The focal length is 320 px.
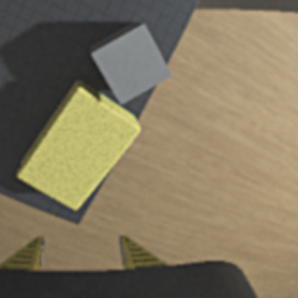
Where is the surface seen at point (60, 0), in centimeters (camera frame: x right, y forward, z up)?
(-7.2, 23.9, 12.3)

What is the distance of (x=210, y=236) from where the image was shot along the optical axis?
124.9 centimetres

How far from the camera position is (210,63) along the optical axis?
0.958 metres

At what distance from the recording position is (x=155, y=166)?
1.065m

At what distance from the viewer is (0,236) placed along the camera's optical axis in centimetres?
107.8

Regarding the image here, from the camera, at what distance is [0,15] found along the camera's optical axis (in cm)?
23.3

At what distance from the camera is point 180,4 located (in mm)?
261

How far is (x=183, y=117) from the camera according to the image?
101.3 centimetres

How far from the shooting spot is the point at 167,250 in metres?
1.237
